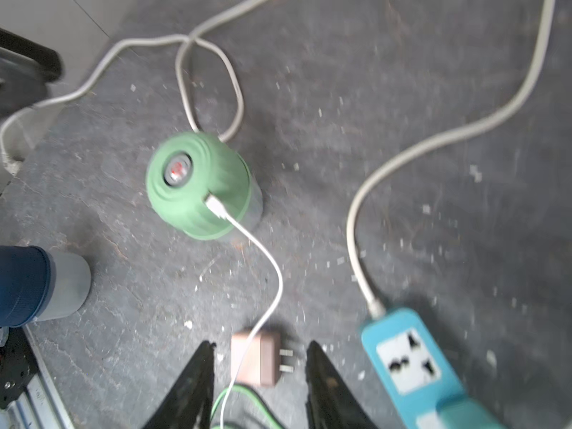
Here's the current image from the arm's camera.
How far into the scene is the spot at pixel (349, 172), counting from the camera? Answer: 27.2cm
Estimate the extra distance from the camera to the spot at pixel (289, 50) compared with the spot at pixel (290, 211). Answer: 5.1cm
Between the spot at pixel (290, 211) and the spot at pixel (281, 397), how far is it? Answer: 17.6cm
Give the depth of the spot at pixel (92, 403) relative to the camera. Answer: 27.7cm
What's the distance to the spot at pixel (281, 397) from the camera position? Answer: 23.6cm
Work out how far the spot at pixel (489, 89) is from the camera's viewpoint. Answer: 26.0cm
Distance of the spot at pixel (127, 321) from camera < 60cm? Reply YES or NO. Answer: YES
